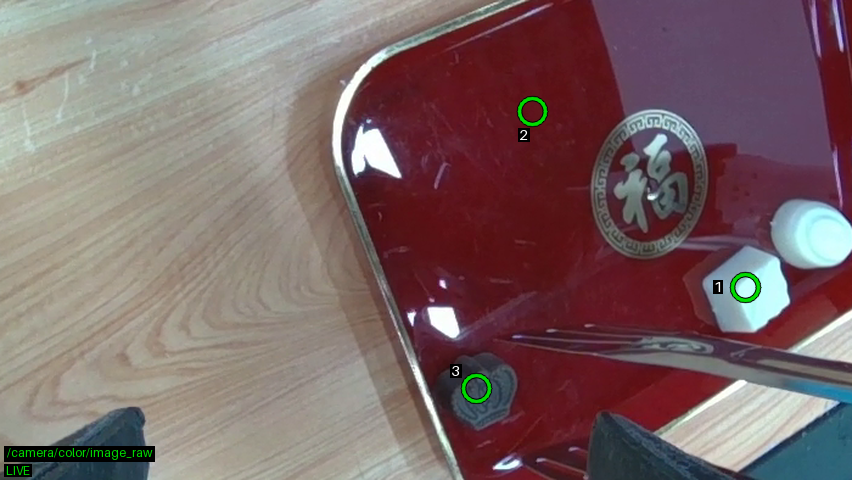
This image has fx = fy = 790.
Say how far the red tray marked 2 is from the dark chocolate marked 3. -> 0.10m
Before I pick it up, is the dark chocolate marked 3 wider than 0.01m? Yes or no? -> Yes
